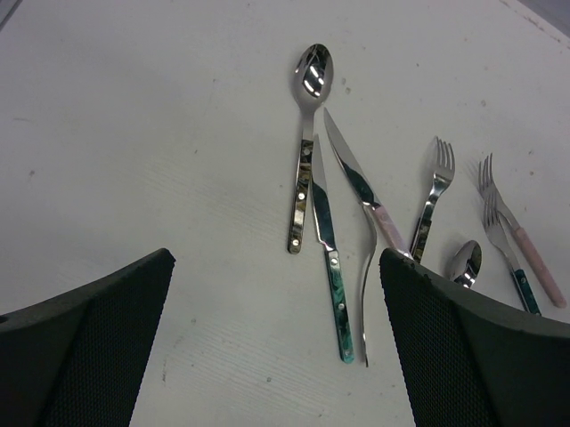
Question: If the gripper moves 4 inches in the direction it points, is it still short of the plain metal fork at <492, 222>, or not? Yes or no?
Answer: Yes

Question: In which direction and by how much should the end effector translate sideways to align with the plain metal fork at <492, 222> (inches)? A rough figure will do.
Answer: Right: 10 inches

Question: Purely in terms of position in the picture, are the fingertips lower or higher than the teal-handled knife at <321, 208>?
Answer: Lower

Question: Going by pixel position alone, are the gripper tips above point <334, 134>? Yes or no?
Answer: No

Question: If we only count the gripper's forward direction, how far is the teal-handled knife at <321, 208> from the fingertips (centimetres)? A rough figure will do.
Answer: ~16 centimetres

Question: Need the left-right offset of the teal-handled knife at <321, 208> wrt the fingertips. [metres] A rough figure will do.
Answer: Right: 0.04 metres

